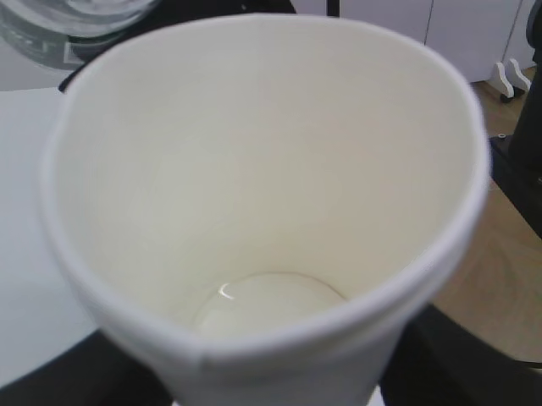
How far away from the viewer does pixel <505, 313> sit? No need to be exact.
1.14 m.

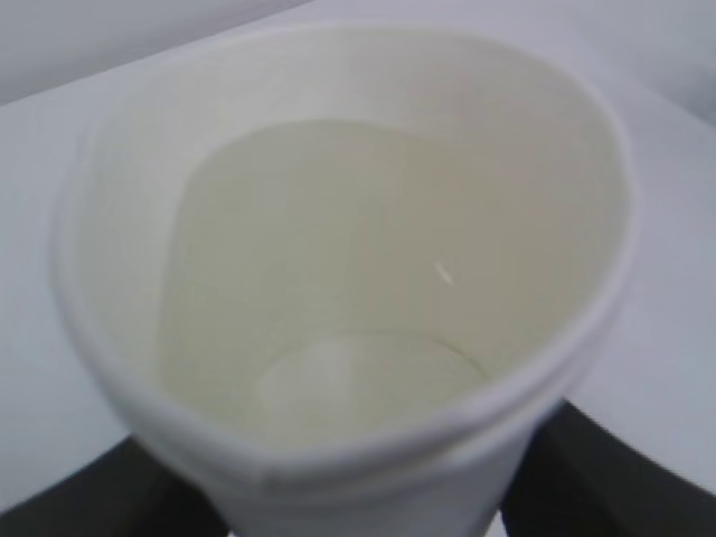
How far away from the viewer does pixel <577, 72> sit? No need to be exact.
0.38 m.

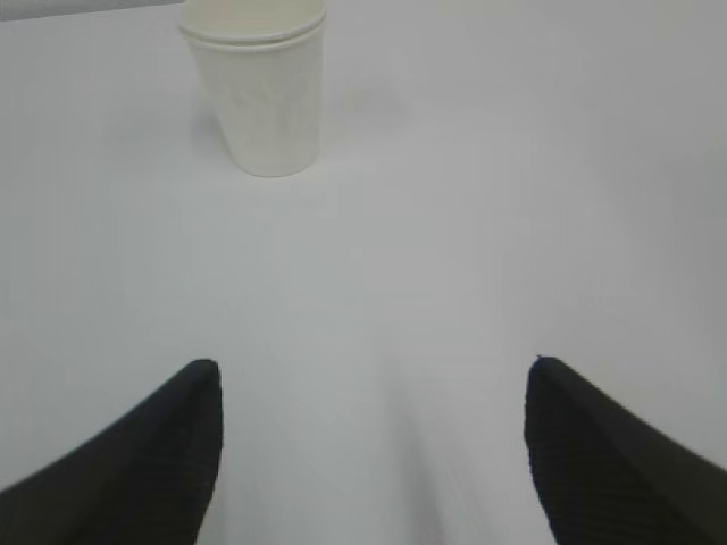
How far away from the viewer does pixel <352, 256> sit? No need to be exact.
0.28 m.

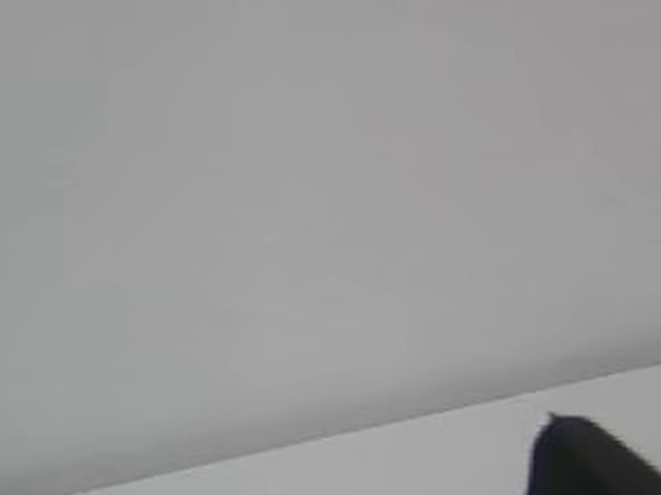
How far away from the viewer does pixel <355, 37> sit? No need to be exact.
0.46 m.

